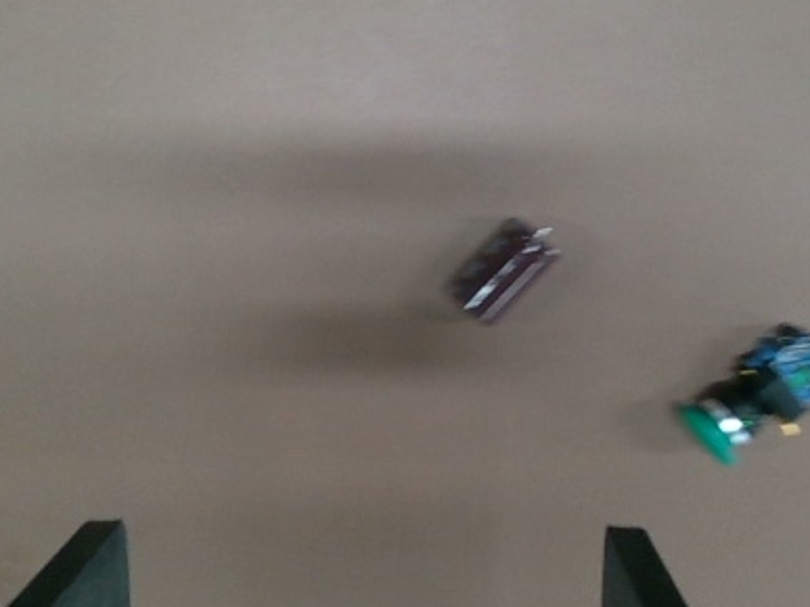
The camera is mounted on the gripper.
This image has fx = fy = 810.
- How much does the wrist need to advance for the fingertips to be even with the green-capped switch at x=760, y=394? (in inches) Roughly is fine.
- 10 inches.
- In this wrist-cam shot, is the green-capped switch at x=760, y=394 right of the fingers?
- Yes.
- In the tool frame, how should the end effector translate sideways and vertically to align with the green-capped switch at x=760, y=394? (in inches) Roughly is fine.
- 7 inches right / 2 inches down.
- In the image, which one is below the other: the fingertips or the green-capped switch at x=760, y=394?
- The fingertips.
